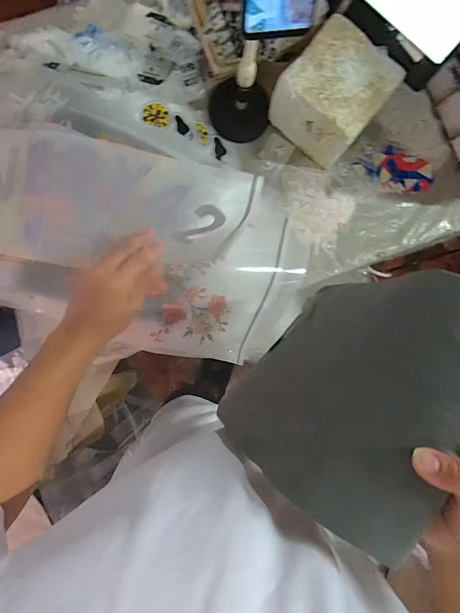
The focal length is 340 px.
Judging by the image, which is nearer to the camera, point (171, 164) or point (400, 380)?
point (400, 380)

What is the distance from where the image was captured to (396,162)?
0.607 metres

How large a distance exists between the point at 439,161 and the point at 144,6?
22.81 inches

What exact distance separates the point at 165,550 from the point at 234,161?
1.825 feet

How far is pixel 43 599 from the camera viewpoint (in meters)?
0.169

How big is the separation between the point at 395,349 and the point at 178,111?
538 mm

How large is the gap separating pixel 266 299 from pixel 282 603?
0.427 meters

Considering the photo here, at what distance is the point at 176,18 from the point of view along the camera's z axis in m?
0.581

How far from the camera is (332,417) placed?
0.918 ft

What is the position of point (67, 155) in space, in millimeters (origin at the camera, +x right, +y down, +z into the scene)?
(-232, -216, 486)

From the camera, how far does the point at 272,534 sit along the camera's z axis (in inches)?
10.18

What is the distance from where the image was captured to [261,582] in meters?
0.214

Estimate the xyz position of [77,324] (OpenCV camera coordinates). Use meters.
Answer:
(-0.164, 0.020, 0.366)

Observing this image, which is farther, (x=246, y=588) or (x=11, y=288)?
(x=11, y=288)

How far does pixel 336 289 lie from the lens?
42.4 cm

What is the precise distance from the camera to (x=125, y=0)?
1.915 feet

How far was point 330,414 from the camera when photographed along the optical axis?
28.1 cm

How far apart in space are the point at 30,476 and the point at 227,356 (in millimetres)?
332

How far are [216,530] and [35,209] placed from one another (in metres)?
0.468

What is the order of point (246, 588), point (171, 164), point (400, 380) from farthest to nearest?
point (171, 164) → point (400, 380) → point (246, 588)

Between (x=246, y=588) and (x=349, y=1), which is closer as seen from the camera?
(x=246, y=588)

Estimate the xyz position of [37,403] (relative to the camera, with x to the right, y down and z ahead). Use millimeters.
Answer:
(-198, 100, 349)

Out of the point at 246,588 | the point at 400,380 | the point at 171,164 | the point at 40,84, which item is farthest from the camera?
the point at 40,84
